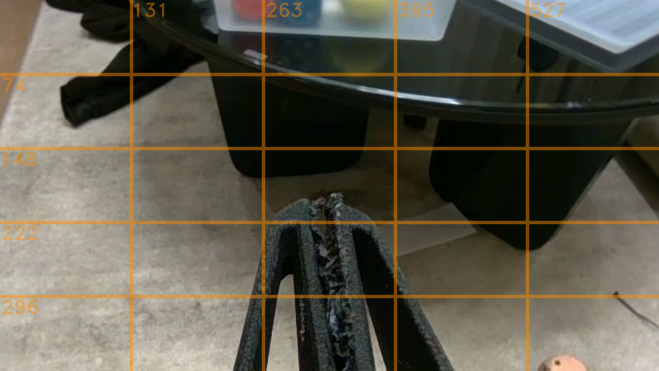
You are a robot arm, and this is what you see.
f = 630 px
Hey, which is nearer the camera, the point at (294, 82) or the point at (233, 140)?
The point at (294, 82)
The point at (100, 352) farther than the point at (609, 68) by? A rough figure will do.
0.16 meters
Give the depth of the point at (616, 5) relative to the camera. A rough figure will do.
0.78 meters
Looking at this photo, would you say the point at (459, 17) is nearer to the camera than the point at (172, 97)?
Yes
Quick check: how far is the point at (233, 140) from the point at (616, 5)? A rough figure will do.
0.59 meters
